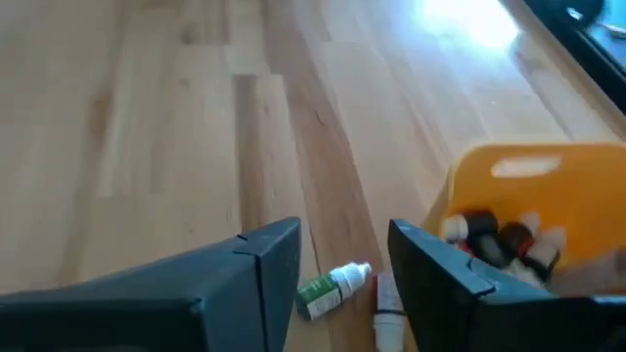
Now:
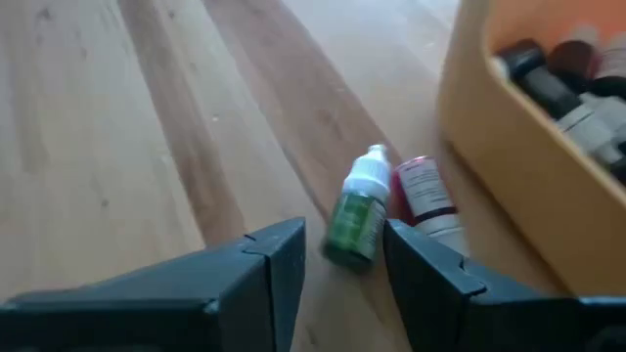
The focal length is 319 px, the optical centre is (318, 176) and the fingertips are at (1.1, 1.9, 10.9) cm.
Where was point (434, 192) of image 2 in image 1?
[394, 298]
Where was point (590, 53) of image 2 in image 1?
[528, 236]
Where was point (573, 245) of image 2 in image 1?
out of view
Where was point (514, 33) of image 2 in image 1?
[483, 205]
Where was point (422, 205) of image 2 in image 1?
[384, 303]
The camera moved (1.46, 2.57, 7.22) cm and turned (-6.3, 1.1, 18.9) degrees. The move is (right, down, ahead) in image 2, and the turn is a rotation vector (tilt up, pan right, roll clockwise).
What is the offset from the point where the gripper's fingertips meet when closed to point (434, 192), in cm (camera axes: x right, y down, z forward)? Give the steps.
Match in image 1: (394, 298)
Lens distortion: small
Corrected for the turn = (394, 298) rotated by (6.3, -1.1, -18.9) degrees = (414, 231)
Disparity in y = 231 - 192 = 39 px
Pixels from centre = 231 - 176 = 55 px
Depth = (focal length * move down - pixels from centre * move ahead) / disparity = (319 * 2.57 - 55 * 7.22) / 39 = (819.83 - 397.1) / 39 = 422.73 / 39 = 10.8 cm
Right of the camera = (x - centre x) * depth / focal length = (434 - 318) * 10.8 / 319 = 3.9 cm
Down from the camera = (y - centre y) * depth / focal length = (192 - 176) * 10.8 / 319 = 0.5 cm
Offset = (right, down, depth) - fingertips = (3.9, 0.5, 10.8) - (1.1, 1.9, 10.9) = (2.8, -1.4, -0.1) cm
Would the fingertips close on that exact spot? maybe
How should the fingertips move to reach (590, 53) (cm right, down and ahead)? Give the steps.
Match in image 1: (528, 236)
Lens distortion: small
Corrected for the turn = (528, 236) rotated by (6.3, -1.1, -18.9) degrees = (521, 132)
Disparity in y = 132 - 53 = 79 px
Pixels from centre = 132 - 176 = -44 px
Depth = (focal length * move down - pixels from centre * move ahead) / disparity = (319 * 2.57 - (-44) * 7.22) / 79 = (819.83 - (-317.68)) / 79 = 1137.51 / 79 = 14.4 cm
Right of the camera ≈ 12.5 cm
Down from the camera ≈ -5.7 cm
Offset = (right, down, depth) - fingertips = (12.5, -5.7, 14.4) - (1.1, 1.9, 10.9) = (11.4, -7.6, 3.5) cm
Would the fingertips close on that exact spot? no
